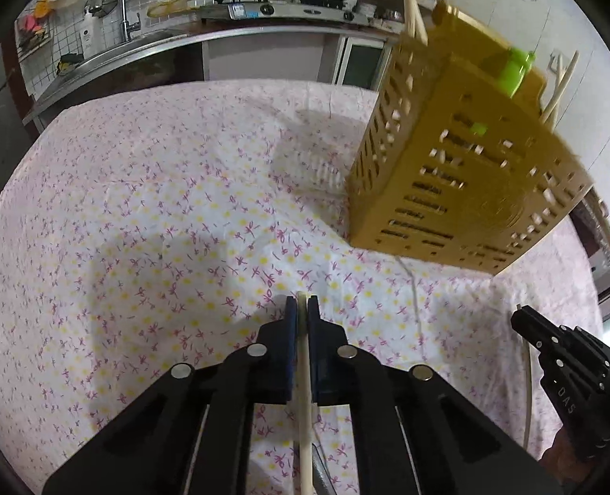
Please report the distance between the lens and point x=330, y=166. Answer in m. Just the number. 0.196
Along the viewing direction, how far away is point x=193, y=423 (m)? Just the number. 0.054
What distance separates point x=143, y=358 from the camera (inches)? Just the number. 4.0
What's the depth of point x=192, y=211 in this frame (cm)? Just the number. 15.1
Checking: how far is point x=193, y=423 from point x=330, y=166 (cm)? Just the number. 19.5
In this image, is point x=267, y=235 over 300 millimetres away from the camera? No.
